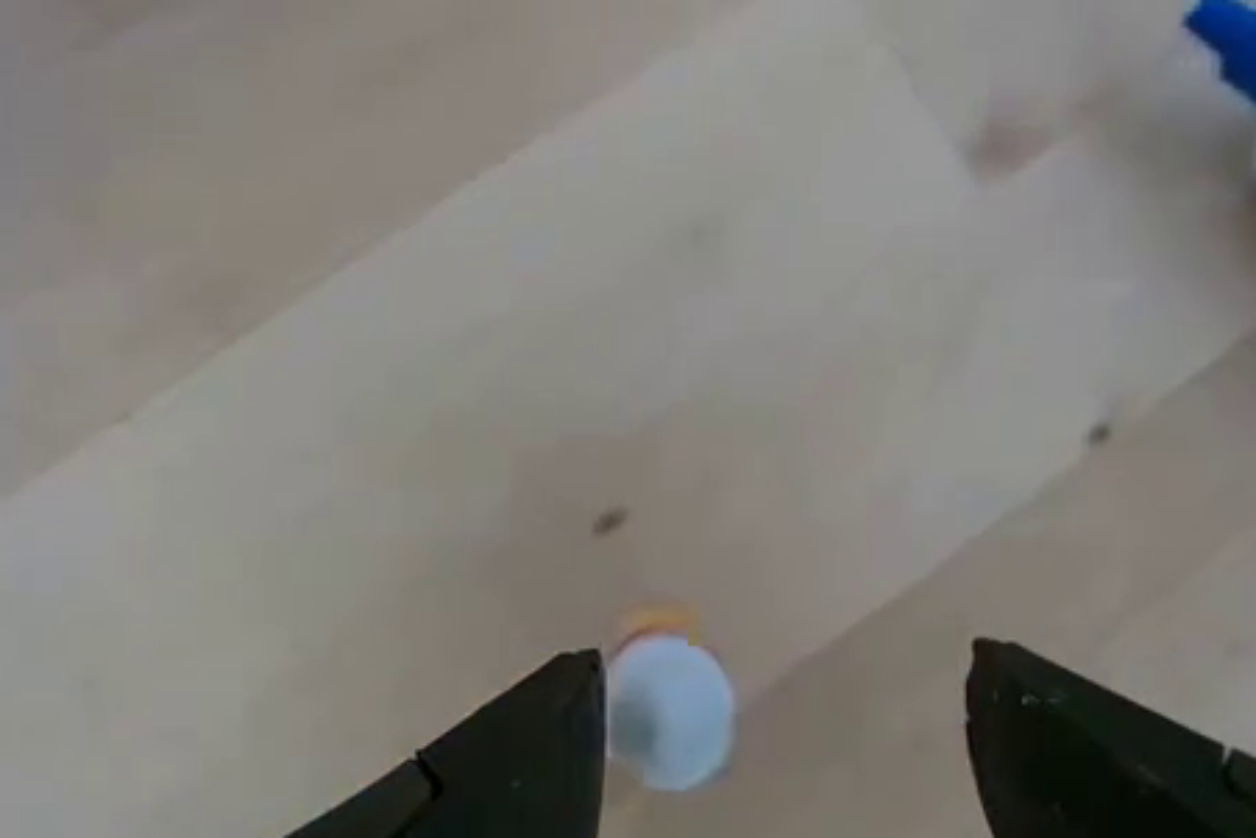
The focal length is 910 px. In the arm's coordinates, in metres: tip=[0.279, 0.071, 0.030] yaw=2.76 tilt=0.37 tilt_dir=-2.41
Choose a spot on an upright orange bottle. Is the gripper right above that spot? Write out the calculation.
Upright orange bottle: pixel (666, 708)
Where the gripper would land: (721, 625)
Offset right in the picture ≈ -0.013 m
Offset up in the picture ≈ -0.006 m
Picture right, in the arm's axes = (cos(yaw), sin(yaw)) = (cos(2.76), sin(2.76)) = (-0.928, 0.372)
Picture up, in the arm's axes = (-sin(yaw), cos(yaw)) = (-0.372, -0.928)
Move = offset right × picture right + offset up × picture up = -0.013 × (-0.928, 0.372) + (-0.006) × (-0.372, -0.928) = (0.014, 0.001) m
Goal = tip + move = (0.279, 0.071) + (0.014, 0.001) = (0.293, 0.072) m
Length of the move = √(0.014² + 0.001²) = 0.014 m
Lined up (within 0.02 m)? 0.014 < 0.02, so yes
